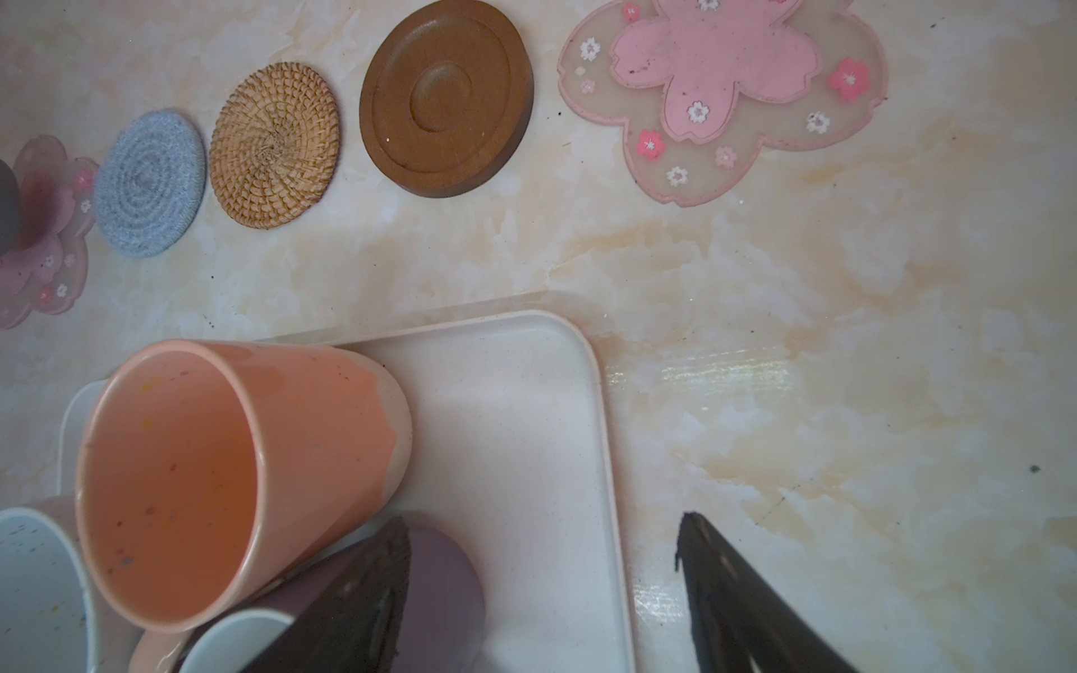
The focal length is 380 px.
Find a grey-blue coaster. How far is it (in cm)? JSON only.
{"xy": [151, 176], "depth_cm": 27.8}
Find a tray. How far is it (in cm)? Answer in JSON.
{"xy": [506, 480], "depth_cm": 19.4}
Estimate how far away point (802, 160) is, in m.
0.176
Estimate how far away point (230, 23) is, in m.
0.283
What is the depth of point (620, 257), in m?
0.194
